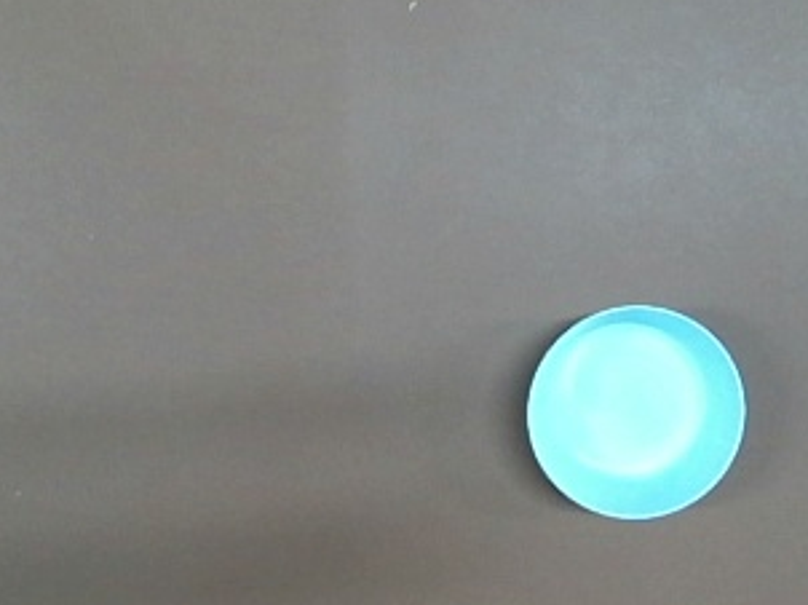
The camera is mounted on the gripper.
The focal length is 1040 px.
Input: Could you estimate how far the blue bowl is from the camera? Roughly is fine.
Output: roughly 24 inches
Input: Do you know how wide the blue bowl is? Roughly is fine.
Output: roughly 5 inches
